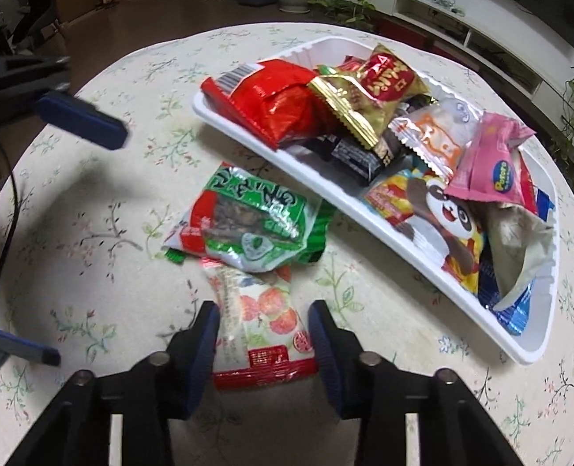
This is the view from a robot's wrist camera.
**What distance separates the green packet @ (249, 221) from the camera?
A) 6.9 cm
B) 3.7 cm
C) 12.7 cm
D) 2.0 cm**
C

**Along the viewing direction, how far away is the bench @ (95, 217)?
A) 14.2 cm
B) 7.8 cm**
A

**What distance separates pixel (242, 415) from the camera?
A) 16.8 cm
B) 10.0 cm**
B

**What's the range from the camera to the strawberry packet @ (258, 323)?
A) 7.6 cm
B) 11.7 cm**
B

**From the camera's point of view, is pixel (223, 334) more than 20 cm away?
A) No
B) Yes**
A

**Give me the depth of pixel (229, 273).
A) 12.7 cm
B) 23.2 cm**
A

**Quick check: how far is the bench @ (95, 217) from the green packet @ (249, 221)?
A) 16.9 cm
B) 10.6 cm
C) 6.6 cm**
B

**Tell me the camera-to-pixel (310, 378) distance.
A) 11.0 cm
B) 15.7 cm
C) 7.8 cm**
A

